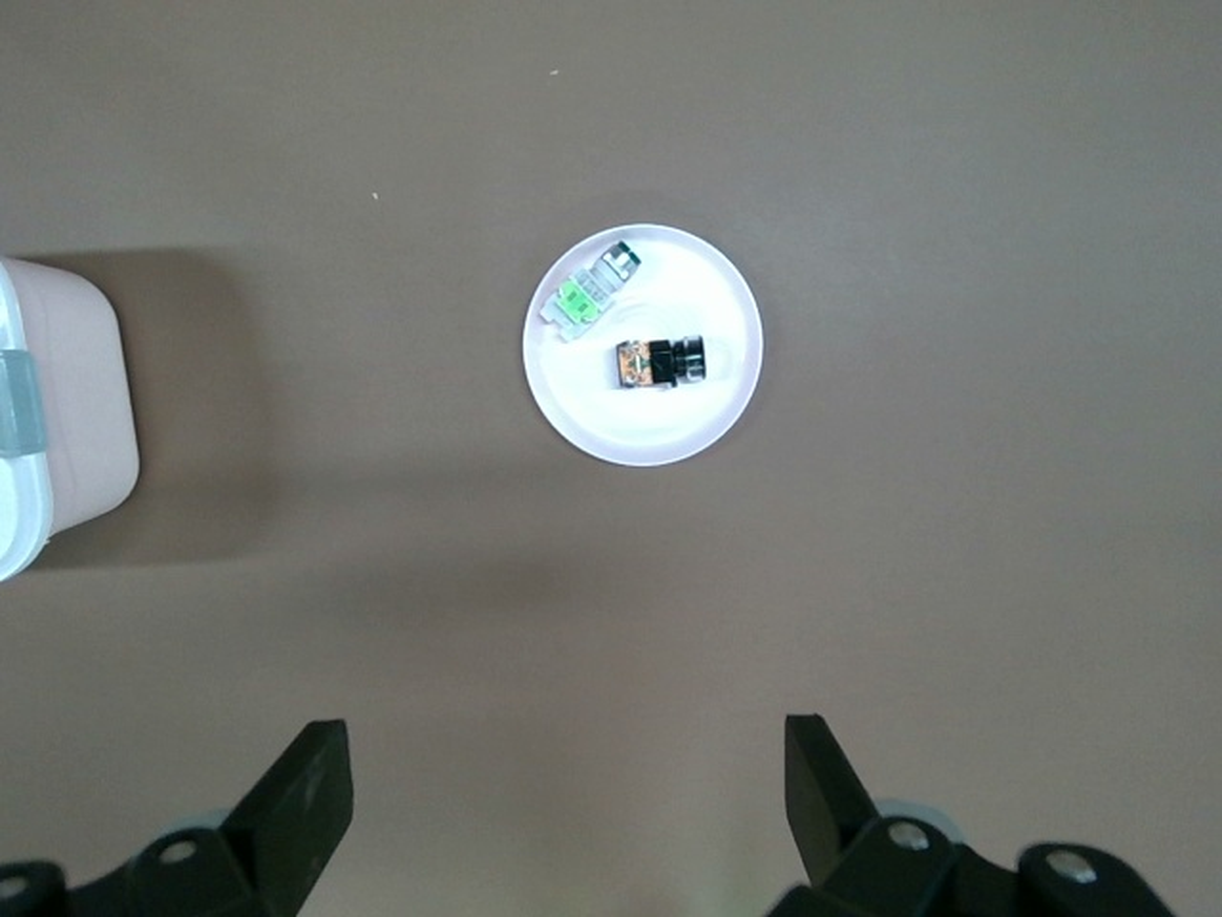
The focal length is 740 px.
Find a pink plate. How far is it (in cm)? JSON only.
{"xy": [575, 409], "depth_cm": 59.2}
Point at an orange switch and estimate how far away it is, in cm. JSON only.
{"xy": [659, 362], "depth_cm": 56.9}
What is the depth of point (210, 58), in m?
0.565
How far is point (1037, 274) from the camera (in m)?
0.571
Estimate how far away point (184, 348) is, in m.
0.599
